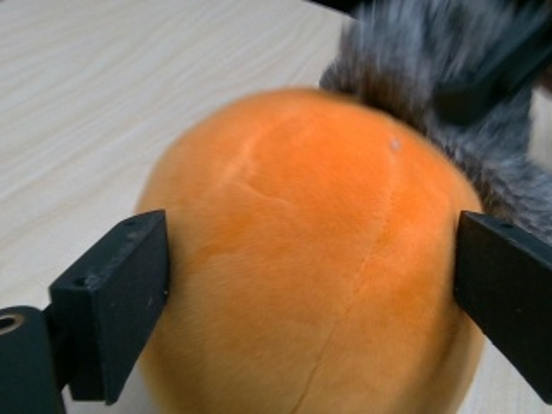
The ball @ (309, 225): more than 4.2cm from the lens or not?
yep
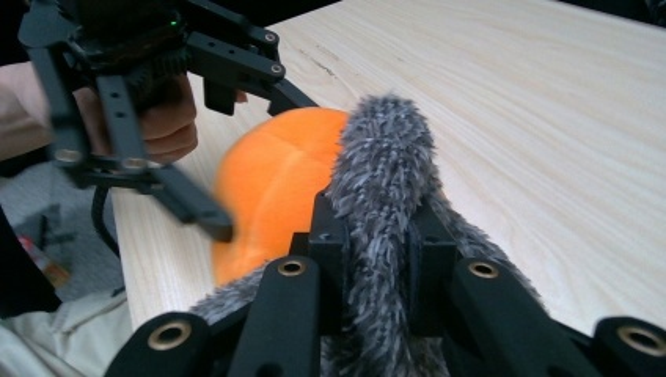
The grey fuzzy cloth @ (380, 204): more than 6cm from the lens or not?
yep
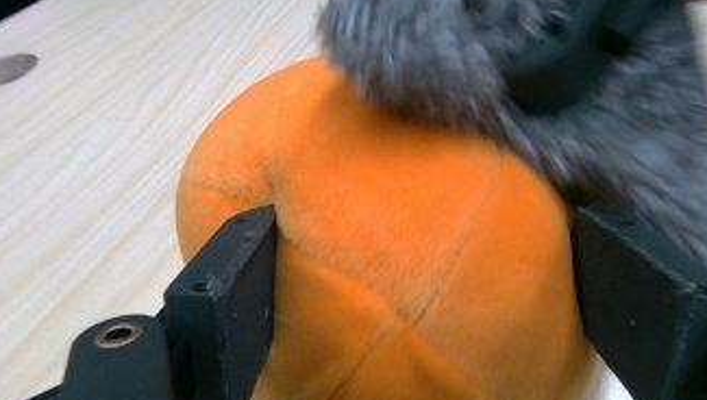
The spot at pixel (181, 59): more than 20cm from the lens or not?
yep
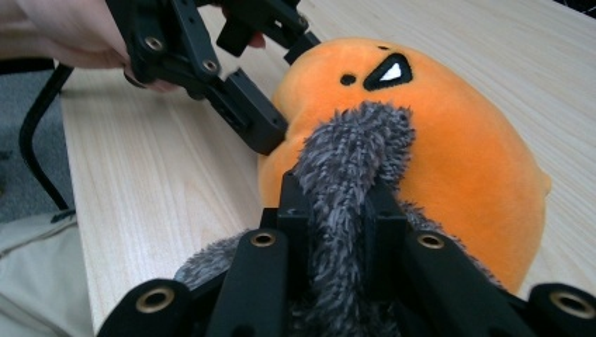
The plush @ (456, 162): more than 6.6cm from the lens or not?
yep
